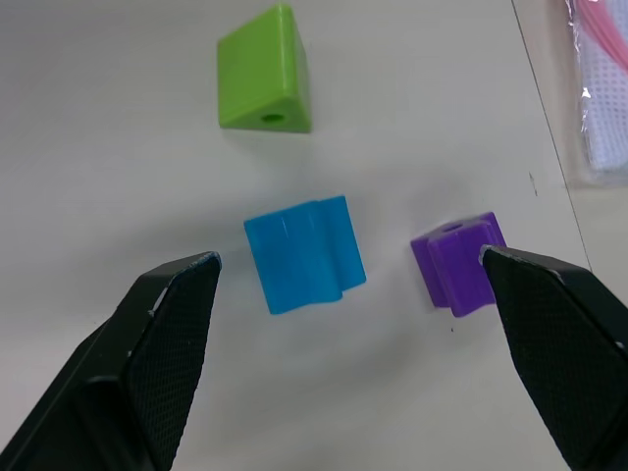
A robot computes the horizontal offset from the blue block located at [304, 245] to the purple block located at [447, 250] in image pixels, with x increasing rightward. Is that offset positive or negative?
positive
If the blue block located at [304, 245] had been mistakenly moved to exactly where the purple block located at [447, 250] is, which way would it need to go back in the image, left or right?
left
